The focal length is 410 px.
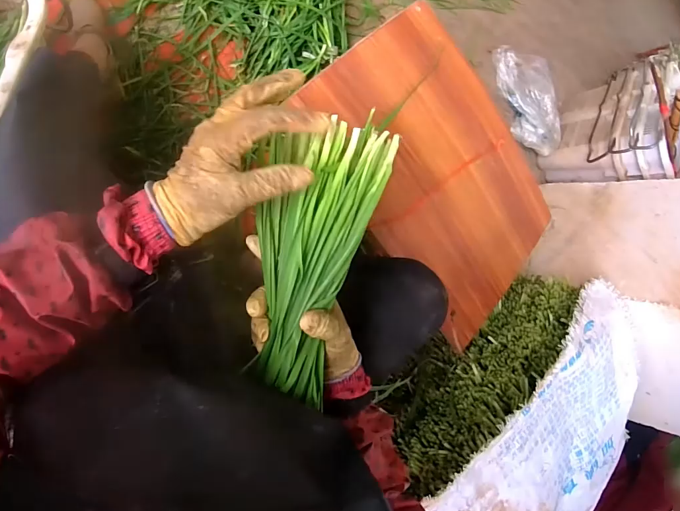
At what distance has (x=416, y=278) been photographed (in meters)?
0.484

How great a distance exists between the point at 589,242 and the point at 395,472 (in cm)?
78.6

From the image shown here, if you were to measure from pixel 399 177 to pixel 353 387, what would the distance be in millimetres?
345

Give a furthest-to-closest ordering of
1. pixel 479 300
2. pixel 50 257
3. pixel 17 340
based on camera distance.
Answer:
pixel 479 300 → pixel 50 257 → pixel 17 340

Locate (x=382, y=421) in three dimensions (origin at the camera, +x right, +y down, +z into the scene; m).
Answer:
(0.051, 0.182, 0.422)

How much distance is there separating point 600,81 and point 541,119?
85.9 cm

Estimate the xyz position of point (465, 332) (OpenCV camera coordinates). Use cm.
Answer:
(24.1, 14.7, 74.0)

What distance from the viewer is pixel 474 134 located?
2.306ft

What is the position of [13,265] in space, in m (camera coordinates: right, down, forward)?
(-0.236, 0.011, 0.226)

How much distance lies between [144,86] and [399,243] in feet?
1.822

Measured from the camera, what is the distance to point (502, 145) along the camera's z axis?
28.39 inches

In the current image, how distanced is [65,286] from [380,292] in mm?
335

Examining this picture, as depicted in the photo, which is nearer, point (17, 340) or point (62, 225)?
point (17, 340)

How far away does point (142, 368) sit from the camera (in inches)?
10.32

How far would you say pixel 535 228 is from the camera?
810 mm

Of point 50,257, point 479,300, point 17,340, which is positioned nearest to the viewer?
point 17,340

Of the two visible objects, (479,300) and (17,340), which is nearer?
(17,340)

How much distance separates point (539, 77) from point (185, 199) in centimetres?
116.7

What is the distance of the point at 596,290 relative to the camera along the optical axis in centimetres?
71.5

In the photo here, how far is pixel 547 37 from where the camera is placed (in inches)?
50.25

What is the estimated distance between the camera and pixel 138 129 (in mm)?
691

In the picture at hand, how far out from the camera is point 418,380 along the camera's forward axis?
882 millimetres

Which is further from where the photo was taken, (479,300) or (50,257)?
(479,300)
